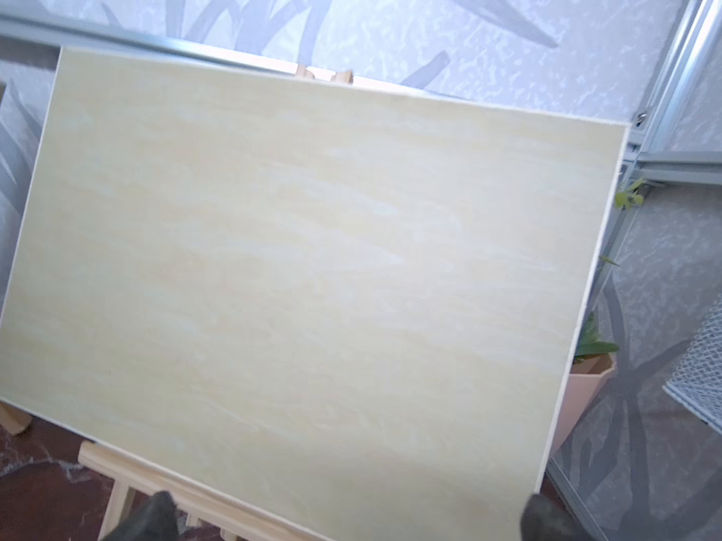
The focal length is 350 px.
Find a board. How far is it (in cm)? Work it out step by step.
Position in the image: (304, 265)
Opposite edges: (20, 237), (567, 369)
Size in the image = √((567 − 20)² + (369 − 237)²) = 563 px
Physical size ≈ 44.1 cm
Depth = focal length × physical size / size in the image = 350 × 44.1 / 563 = 27.4 cm
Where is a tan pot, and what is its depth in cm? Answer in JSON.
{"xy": [581, 383], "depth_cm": 30.4}
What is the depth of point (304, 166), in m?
0.253
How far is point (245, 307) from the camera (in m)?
0.258
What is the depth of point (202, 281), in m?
0.266
